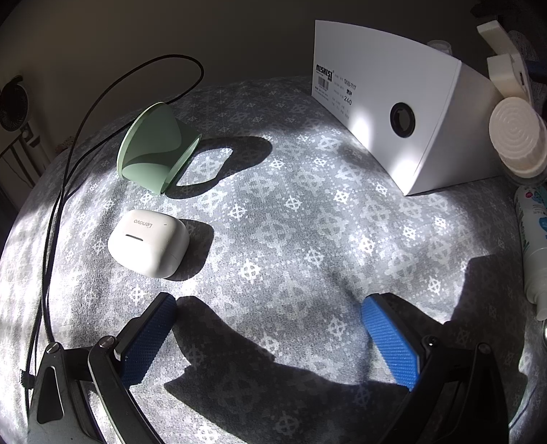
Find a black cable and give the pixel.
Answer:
[61, 196]

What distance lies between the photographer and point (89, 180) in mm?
178

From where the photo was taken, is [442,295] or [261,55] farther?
[261,55]

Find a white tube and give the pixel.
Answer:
[537,250]

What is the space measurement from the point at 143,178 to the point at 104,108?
0.892 ft

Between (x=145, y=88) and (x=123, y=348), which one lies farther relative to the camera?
(x=145, y=88)

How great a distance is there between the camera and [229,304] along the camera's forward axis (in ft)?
0.338

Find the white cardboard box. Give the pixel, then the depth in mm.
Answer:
[396, 109], 134 mm

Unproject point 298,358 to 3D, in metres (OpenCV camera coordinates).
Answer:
(0.012, 0.060, 0.086)

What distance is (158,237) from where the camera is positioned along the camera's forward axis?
0.105 metres

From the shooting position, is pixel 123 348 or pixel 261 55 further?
pixel 261 55

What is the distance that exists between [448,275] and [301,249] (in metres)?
0.098

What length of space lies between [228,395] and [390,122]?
0.659 ft

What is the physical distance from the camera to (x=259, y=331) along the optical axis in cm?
9.5

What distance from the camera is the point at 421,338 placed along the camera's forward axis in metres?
0.064

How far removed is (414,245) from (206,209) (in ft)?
0.448

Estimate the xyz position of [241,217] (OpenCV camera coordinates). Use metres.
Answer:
(-0.019, -0.003, 0.138)

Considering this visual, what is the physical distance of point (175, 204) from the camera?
148 mm

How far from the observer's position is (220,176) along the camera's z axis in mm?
163

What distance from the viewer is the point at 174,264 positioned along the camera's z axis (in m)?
0.109

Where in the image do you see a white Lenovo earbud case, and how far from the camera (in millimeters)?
(148, 240), 104 millimeters

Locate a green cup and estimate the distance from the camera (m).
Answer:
(158, 149), 0.137 m
